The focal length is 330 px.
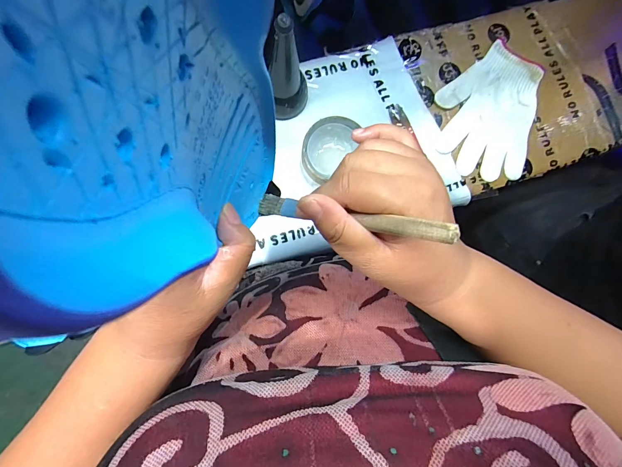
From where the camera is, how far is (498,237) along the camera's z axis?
61.8 cm

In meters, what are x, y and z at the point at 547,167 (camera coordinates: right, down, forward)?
(0.349, -0.097, 0.478)

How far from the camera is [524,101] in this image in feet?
1.537

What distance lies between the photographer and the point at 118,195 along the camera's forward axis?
0.223 feet

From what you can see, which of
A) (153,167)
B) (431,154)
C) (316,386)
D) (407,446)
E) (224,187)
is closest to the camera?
(153,167)

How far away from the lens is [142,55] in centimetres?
6.7

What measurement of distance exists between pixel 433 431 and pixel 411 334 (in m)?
0.102

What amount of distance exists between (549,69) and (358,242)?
20.20 inches

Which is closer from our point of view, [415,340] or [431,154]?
[415,340]

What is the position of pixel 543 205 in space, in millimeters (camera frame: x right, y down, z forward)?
(439, -53, 614)

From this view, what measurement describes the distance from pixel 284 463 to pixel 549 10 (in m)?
0.681

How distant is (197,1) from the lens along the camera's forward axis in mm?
82

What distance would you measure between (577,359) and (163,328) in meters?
0.265

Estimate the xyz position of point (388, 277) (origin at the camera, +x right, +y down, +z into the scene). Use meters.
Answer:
(0.047, 0.027, 0.199)

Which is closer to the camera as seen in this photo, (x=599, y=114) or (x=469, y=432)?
(x=469, y=432)

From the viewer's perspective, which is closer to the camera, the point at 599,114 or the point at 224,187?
the point at 224,187

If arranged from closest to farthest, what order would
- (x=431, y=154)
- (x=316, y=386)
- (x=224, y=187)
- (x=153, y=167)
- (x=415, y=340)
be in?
(x=153, y=167), (x=316, y=386), (x=224, y=187), (x=415, y=340), (x=431, y=154)

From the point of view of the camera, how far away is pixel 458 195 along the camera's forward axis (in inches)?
18.13

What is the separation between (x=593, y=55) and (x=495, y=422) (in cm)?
61.8

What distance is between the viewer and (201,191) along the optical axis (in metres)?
0.154

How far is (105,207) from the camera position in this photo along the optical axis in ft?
0.208

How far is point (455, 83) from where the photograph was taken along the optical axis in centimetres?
46.5

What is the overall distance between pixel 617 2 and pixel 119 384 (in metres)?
0.822
